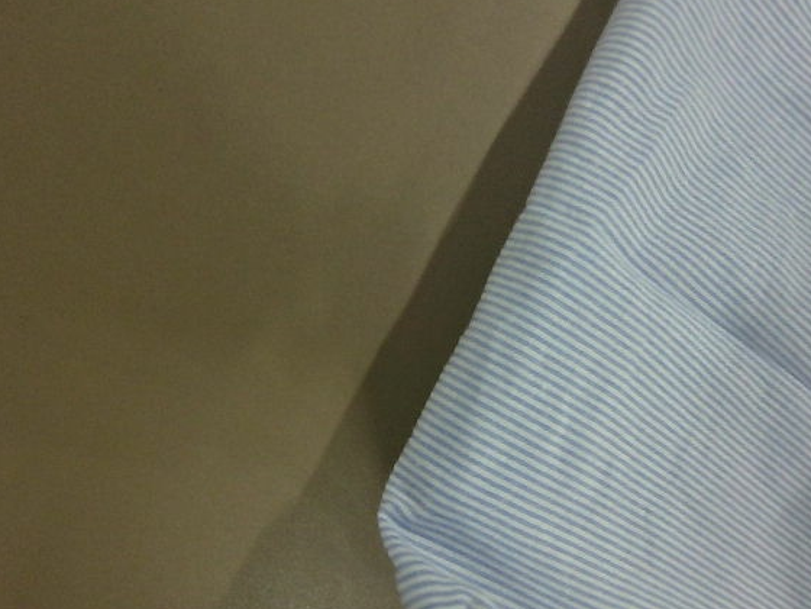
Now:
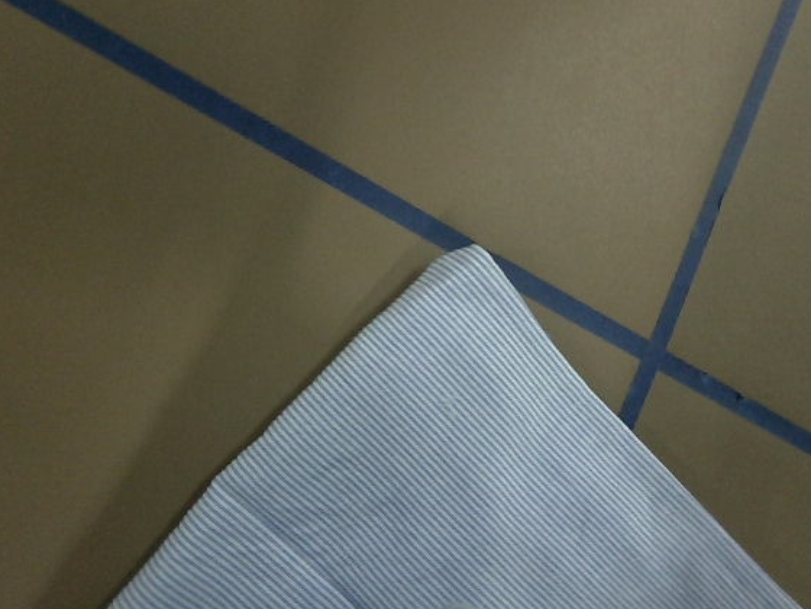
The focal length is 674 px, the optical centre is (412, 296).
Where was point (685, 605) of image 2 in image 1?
out of view
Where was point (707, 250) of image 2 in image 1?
out of view
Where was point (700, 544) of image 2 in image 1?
out of view
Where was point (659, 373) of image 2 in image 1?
out of view
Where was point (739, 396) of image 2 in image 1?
out of view
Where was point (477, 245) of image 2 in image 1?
out of view
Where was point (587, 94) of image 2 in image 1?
out of view
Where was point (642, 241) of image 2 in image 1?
out of view
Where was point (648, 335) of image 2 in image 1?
out of view
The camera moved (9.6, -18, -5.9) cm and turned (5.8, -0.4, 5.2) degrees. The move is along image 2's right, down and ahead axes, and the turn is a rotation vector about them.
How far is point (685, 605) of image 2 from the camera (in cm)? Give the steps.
In image 1: out of view, so can't triangulate
Depth ≈ 30.1 cm
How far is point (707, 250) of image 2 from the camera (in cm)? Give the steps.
In image 1: out of view, so can't triangulate
Depth ≈ 31.6 cm
